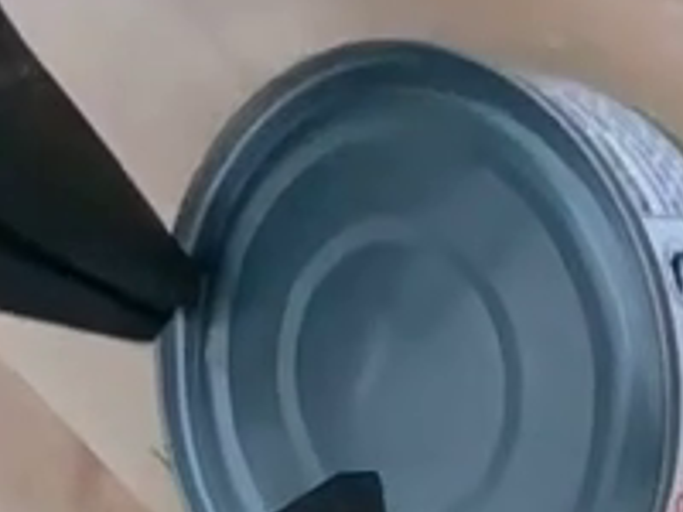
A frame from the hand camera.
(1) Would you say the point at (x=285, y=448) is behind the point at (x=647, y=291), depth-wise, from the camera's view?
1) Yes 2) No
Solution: 1
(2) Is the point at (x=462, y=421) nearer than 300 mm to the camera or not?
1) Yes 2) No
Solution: 1
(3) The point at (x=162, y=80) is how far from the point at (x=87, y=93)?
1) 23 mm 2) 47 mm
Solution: 1
